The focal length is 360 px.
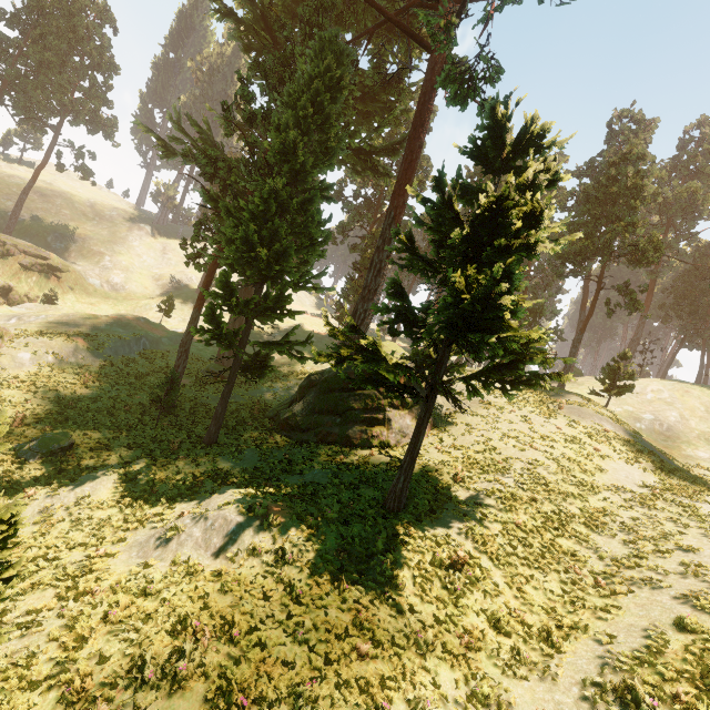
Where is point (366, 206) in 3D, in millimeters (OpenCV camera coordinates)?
(1651, -20990, 50312)

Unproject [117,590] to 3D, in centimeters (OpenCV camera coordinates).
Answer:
(-659, 653, 983)

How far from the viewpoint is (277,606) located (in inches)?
372

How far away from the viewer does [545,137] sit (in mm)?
13633

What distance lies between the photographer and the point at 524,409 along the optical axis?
2489cm

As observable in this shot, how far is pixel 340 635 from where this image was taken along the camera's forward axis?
28.6ft

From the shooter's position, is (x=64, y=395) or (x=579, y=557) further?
(x=64, y=395)

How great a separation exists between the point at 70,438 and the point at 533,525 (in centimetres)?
2243

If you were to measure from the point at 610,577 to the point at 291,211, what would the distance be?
2090 cm

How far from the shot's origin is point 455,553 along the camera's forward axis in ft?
40.4

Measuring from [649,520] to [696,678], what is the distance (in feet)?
29.9

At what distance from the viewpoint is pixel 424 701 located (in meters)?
7.83

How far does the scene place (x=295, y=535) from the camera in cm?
1195

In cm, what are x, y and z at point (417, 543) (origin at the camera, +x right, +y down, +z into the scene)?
(221, 663, 1252)

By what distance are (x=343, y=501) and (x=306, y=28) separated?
96.3ft

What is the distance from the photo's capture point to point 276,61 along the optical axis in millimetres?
23438

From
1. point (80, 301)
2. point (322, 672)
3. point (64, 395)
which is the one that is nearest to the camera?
point (322, 672)

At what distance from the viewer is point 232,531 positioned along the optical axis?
11828mm

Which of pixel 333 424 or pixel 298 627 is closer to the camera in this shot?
pixel 298 627

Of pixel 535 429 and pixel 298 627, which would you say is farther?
pixel 535 429

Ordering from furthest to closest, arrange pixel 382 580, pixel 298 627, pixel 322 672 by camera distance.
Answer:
pixel 382 580
pixel 298 627
pixel 322 672

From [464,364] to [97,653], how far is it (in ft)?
71.5

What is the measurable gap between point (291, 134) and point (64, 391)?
21.9 m
